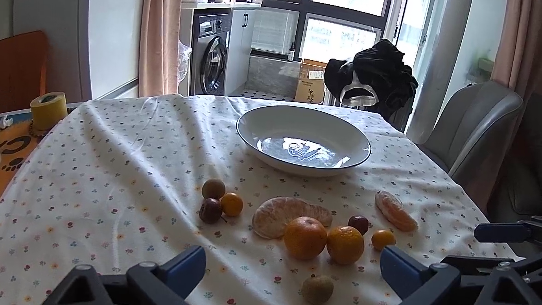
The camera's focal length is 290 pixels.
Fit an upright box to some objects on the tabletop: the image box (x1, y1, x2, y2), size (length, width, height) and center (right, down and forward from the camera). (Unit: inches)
small orange tomato: [220, 192, 244, 217], [0.9, 0.7, 0.8], [-1.7, 2.3, 12.5] in

